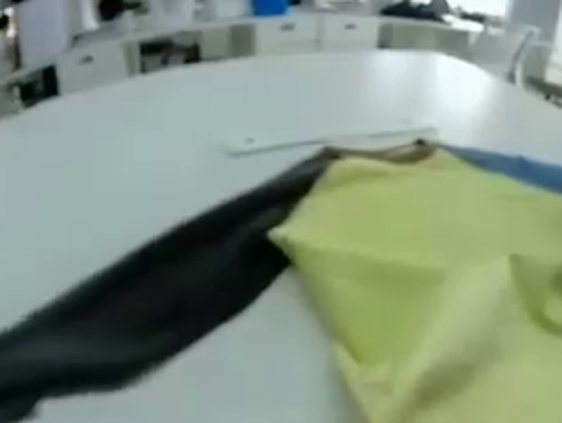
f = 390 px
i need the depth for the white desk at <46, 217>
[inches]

Depth: 14.8 inches.

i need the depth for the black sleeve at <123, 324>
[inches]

Depth: 9.4 inches.

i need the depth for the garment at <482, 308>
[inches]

Depth: 6.7 inches.

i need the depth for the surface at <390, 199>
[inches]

Depth: 13.6 inches.

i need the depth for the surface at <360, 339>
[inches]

Depth: 8.4 inches.

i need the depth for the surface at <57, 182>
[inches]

Depth: 17.4 inches.

